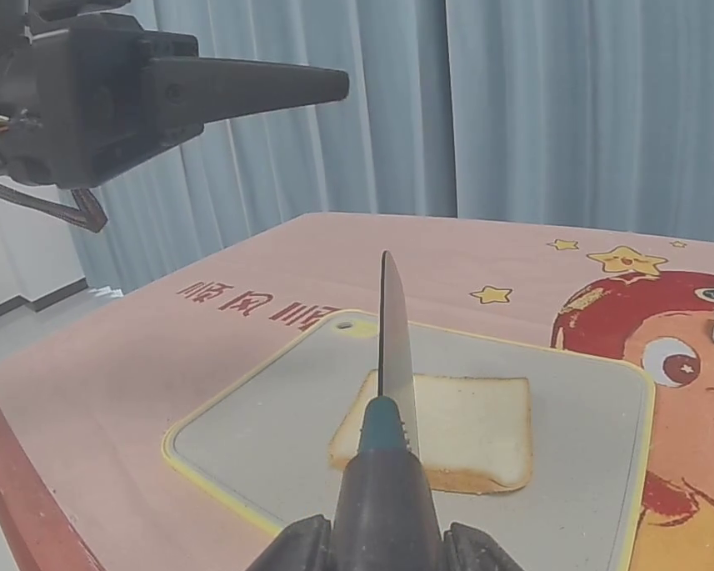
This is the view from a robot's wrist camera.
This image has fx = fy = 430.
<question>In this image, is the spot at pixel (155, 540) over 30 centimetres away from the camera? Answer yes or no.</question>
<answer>No.</answer>
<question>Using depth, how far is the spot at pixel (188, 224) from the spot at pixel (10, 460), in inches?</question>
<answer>Approx. 71.5 inches.</answer>
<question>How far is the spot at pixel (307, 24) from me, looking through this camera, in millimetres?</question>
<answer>Approx. 1167 millimetres.</answer>
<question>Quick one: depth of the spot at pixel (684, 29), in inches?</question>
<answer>Approx. 25.8 inches.</answer>
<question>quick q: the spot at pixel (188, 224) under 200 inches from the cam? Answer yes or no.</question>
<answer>Yes.</answer>
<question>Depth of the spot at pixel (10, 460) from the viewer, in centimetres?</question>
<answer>Approx. 24.4 centimetres.</answer>
